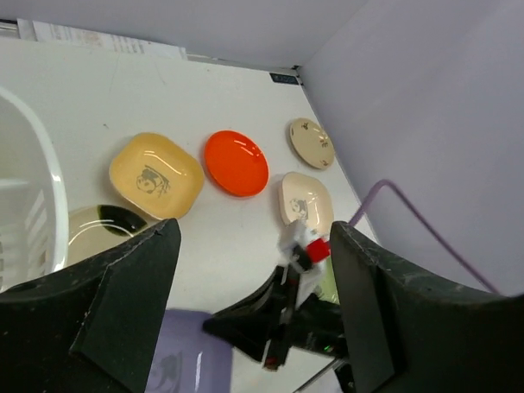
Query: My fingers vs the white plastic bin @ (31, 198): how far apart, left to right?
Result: left: 26.1 cm
